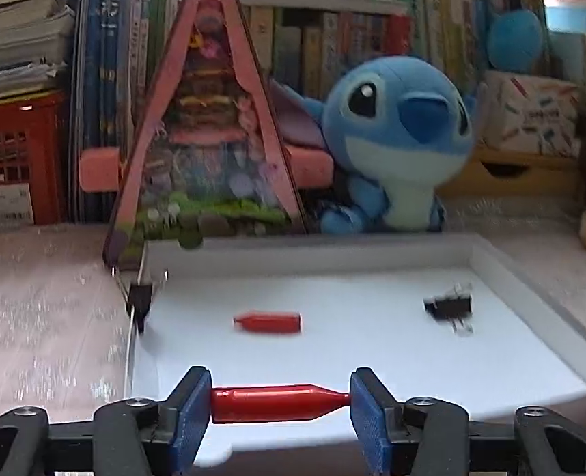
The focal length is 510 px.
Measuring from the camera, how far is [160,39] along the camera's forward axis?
473 millimetres

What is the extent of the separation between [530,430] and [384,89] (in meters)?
0.38

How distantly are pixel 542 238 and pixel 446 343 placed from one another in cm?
28.3

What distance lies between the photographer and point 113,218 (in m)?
0.41

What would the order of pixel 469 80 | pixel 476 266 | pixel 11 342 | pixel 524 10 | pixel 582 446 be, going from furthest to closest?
pixel 469 80 → pixel 524 10 → pixel 476 266 → pixel 11 342 → pixel 582 446

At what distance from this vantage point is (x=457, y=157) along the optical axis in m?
0.45

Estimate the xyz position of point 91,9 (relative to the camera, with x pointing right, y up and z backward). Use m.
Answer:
(-0.195, 0.225, -0.434)

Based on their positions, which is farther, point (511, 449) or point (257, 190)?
point (257, 190)

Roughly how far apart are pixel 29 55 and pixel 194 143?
0.19 meters

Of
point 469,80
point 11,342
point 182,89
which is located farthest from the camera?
point 469,80

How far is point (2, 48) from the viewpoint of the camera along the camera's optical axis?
400mm

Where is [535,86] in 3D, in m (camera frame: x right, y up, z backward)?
(0.297, 0.188, -0.557)

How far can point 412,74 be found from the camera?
1.409 feet

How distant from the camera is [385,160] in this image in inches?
17.34

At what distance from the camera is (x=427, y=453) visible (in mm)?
80

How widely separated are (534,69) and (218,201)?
0.45 m

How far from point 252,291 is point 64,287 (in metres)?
0.15

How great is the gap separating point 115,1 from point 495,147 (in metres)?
0.46

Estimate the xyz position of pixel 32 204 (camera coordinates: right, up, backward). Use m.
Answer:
(-0.265, 0.036, -0.473)

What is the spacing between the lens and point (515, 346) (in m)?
0.35

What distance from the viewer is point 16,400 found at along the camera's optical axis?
257mm

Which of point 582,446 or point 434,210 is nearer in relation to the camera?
point 582,446

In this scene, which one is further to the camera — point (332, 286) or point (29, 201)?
point (29, 201)
